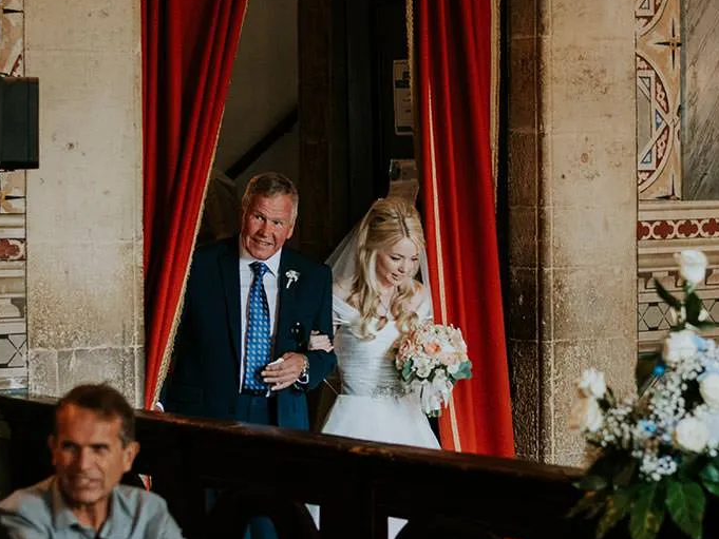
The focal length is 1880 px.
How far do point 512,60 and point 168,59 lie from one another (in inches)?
59.7

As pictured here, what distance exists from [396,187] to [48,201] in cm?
258

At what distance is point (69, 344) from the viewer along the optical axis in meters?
6.60

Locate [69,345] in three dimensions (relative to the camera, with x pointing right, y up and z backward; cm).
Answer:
(-101, -27, -660)

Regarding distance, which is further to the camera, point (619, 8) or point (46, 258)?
point (619, 8)

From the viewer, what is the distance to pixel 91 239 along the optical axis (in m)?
6.65

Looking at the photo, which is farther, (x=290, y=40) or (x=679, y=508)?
(x=290, y=40)

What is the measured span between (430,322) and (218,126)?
3.60ft

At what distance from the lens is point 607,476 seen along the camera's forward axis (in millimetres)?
4323

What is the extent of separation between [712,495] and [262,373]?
2742 mm

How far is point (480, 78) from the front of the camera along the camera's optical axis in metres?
7.57

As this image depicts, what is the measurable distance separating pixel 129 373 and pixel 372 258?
3.37 ft

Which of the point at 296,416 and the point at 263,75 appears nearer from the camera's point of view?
the point at 296,416

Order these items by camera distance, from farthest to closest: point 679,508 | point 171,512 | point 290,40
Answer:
point 290,40
point 171,512
point 679,508

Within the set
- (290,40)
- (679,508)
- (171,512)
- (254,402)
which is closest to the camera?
(679,508)

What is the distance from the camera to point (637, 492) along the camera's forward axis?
4.22 m

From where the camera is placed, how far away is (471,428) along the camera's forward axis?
762 centimetres

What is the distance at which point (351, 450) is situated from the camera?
512cm

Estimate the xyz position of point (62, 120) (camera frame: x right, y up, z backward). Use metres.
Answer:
(-1.03, 0.52, -6.59)

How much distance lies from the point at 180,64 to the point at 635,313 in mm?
2192

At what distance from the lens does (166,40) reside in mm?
6991

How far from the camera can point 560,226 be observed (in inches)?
300

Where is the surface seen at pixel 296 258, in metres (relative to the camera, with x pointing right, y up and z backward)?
(-0.23, 0.04, -6.78)
